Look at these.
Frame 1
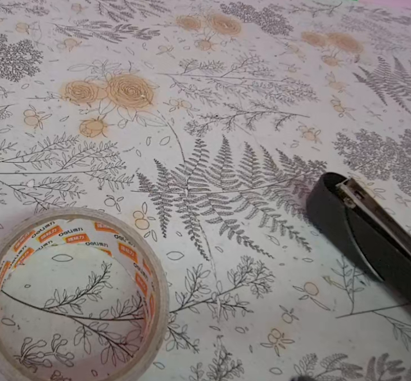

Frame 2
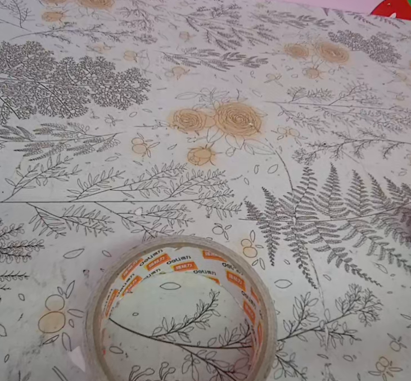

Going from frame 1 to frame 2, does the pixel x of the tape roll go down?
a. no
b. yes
a
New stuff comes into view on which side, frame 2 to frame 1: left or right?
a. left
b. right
b
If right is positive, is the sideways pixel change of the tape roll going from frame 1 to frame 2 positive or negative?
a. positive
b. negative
a
